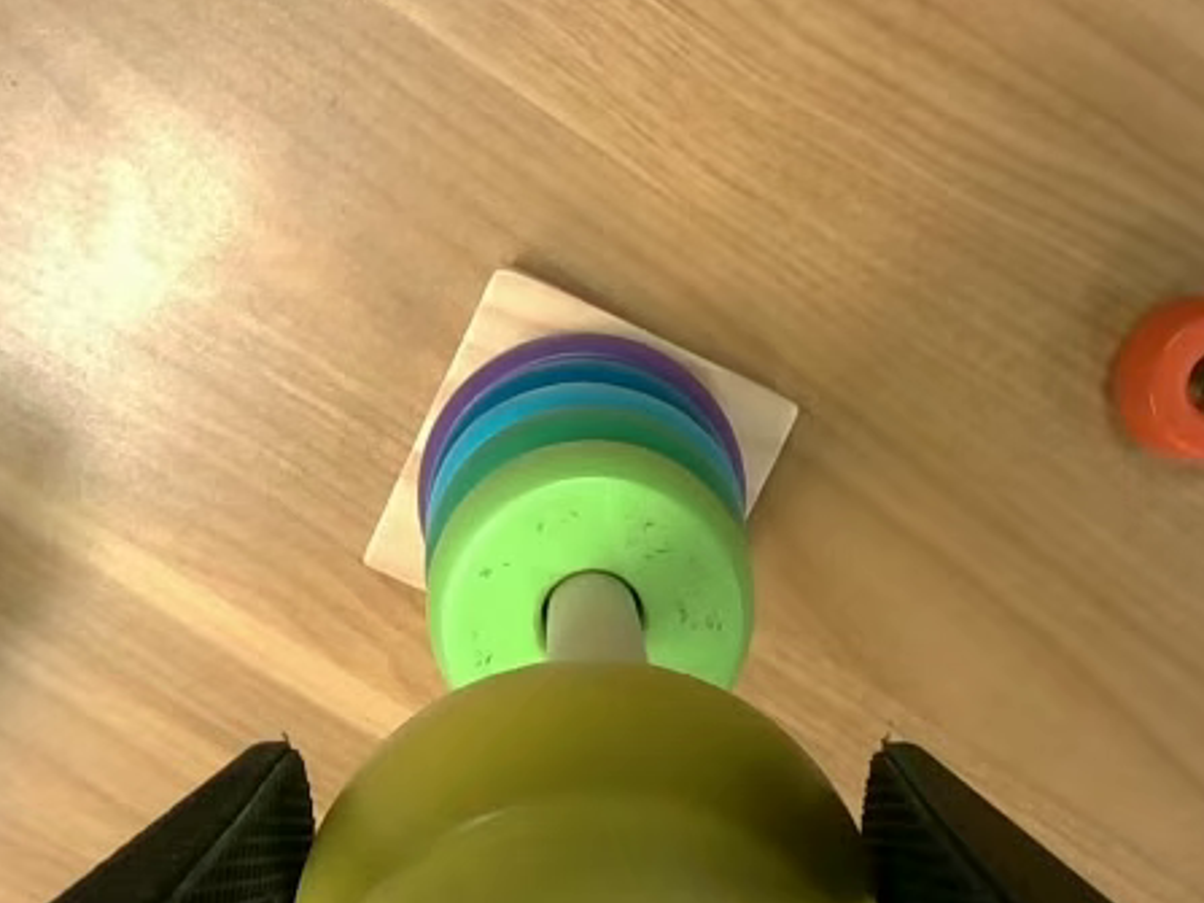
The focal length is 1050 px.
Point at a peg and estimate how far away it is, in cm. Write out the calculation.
Pixel: (596, 621)
Opposite edges: (545, 617), (642, 617)
Span in pixels = 642 - 545 = 97 px
Real span ≈ 1.4 cm
Depth = focal length * real span / span in pixels = 1050 * 1.4 / 97 = 15.2 cm
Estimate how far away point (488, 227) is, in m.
0.27
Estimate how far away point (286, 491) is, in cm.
27.9
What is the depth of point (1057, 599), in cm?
29.4
